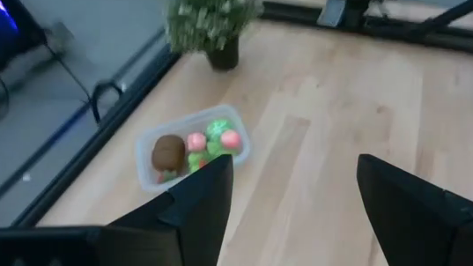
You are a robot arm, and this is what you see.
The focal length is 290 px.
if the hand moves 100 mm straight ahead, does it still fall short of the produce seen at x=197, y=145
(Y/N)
Y
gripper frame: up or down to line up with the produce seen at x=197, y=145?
down
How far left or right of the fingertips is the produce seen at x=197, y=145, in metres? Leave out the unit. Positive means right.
-0.128
